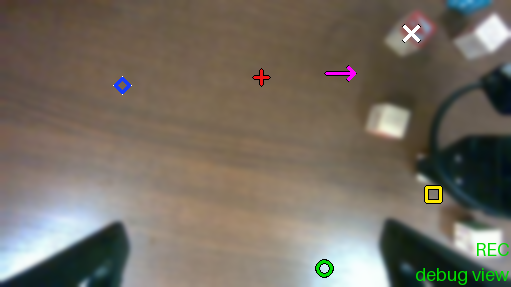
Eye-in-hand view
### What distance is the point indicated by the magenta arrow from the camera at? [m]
about 0.30 meters

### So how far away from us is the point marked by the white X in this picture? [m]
about 0.27 meters

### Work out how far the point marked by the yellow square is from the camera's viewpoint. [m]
about 0.32 meters

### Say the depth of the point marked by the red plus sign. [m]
about 0.30 meters

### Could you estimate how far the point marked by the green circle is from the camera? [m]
about 0.31 meters

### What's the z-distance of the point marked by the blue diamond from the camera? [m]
about 0.29 meters

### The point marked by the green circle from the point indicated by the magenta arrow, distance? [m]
about 0.24 meters

